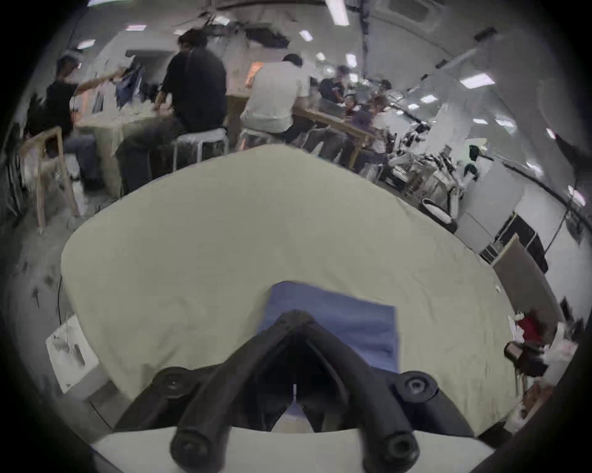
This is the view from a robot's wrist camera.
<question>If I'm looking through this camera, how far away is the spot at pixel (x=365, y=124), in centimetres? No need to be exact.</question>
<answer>154</answer>
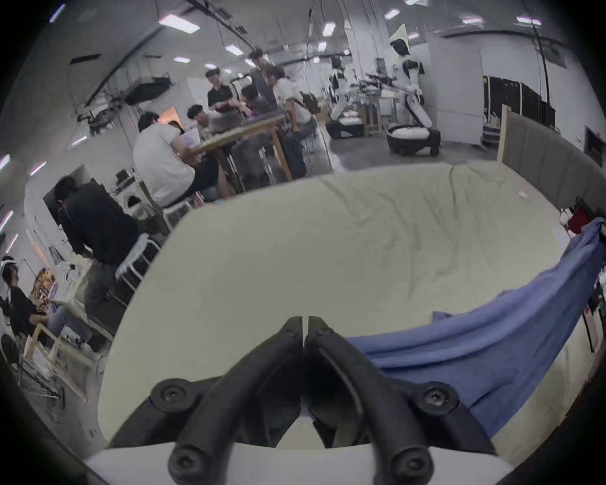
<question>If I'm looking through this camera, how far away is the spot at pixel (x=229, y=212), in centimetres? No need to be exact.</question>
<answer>81</answer>
